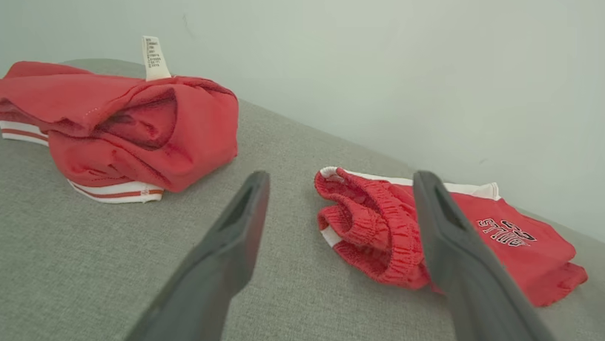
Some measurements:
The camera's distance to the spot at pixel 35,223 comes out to 23.7 centimeters.
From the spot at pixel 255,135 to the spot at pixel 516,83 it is 46.5 centimeters.
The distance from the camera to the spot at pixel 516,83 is 57.7 centimeters.
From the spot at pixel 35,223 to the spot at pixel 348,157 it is 29.6 centimeters.
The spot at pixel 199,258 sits 7.8 centimeters from the camera.
